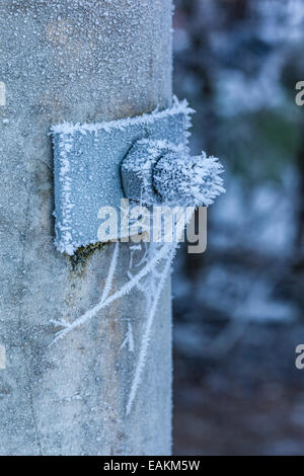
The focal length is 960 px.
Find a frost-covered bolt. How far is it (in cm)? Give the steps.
Position in the image: (170, 175)
Edges: (122, 166), (222, 183)
Apparent size = sqrt((222 - 122)^2 + (183 - 166)^2) = 101 px
Actual size: about 5.5 cm
Depth = focal length * actual size / apparent size = 960 * 5.5 / 101 = 52.3 cm
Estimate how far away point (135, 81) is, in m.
0.541
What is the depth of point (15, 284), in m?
0.509
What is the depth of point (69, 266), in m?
0.526
